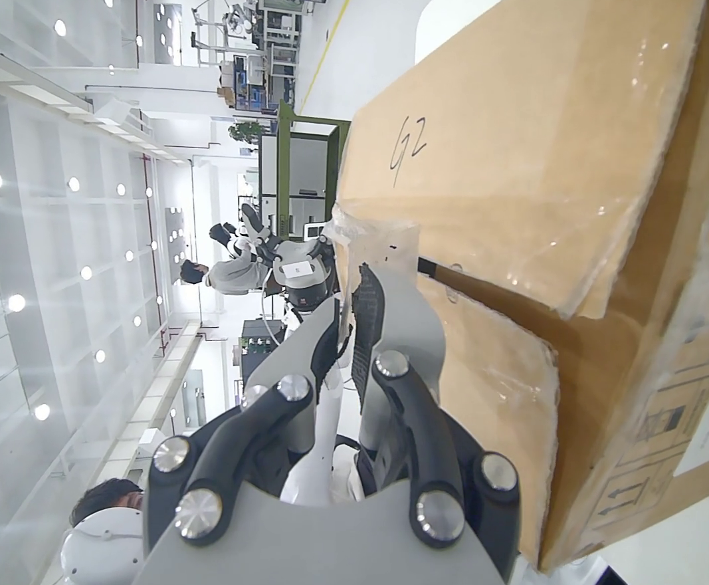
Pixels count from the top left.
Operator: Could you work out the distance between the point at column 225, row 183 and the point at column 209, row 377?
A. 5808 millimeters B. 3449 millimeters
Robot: B
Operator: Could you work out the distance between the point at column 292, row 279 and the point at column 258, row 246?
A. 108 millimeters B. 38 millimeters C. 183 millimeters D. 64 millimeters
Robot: D
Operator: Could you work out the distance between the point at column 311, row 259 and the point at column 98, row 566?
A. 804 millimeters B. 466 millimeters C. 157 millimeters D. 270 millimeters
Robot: B
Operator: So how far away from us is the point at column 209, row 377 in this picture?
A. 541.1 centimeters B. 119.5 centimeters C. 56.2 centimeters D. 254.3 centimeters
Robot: A
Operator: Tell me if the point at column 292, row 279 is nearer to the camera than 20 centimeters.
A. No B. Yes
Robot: A
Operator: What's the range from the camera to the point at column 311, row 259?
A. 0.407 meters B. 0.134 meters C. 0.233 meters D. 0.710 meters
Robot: A
